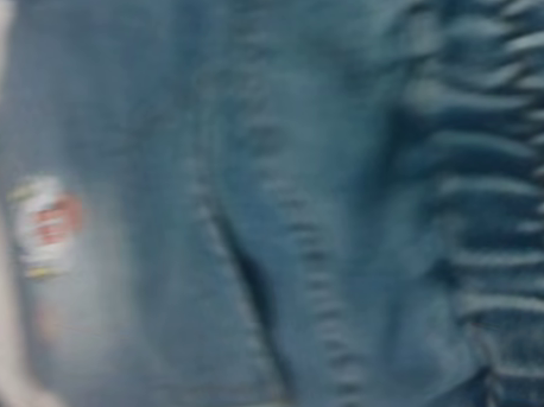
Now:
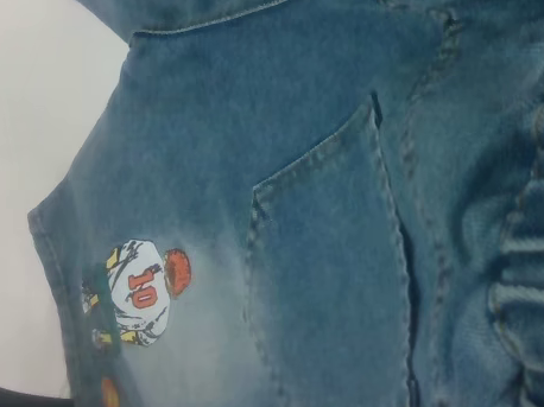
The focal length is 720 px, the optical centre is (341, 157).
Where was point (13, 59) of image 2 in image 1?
out of view
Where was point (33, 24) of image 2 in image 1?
out of view
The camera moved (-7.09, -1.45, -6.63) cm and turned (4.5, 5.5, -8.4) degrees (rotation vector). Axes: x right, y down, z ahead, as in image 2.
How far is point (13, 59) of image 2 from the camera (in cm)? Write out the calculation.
Same point in image 1: out of view, so can't triangulate
Estimated depth ≈ 60.3 cm
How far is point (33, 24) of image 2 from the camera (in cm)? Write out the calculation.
Same point in image 1: out of view, so can't triangulate
Estimated depth ≈ 57.8 cm
